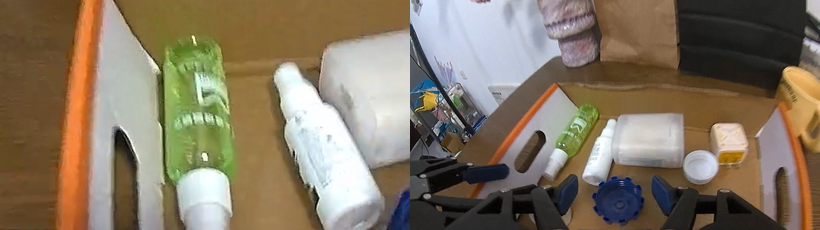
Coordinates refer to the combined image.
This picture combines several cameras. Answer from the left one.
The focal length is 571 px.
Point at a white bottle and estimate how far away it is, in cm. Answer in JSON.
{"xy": [326, 160], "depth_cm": 25.0}
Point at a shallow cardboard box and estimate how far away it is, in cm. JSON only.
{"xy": [322, 7], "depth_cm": 30.3}
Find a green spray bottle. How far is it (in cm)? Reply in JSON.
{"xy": [198, 137], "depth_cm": 25.5}
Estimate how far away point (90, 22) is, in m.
0.24
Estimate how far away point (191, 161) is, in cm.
24.7
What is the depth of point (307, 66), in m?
0.33
